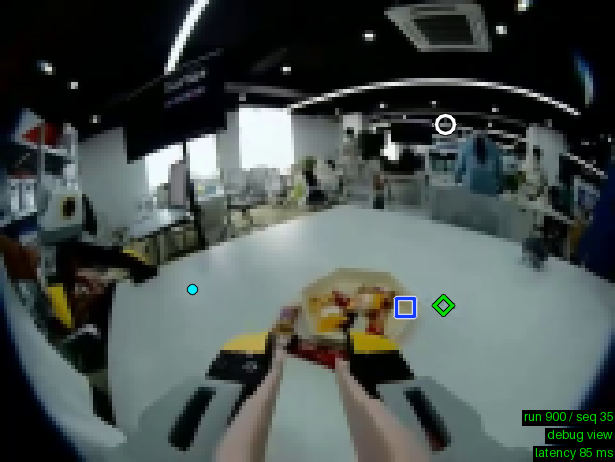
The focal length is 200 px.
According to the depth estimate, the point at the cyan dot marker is 44 cm from the camera.
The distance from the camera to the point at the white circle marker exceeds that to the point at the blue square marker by 431 cm.
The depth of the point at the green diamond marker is 33 cm.
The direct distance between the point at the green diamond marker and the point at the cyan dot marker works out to 58 cm.
